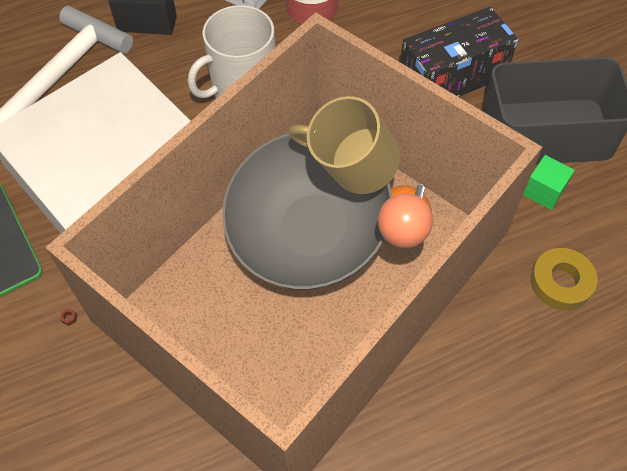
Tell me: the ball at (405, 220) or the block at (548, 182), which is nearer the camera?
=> The ball is closer to the camera.
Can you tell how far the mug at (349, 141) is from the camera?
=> About 88.0 cm.
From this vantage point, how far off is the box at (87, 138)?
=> It's roughly 92.3 cm from the lens.
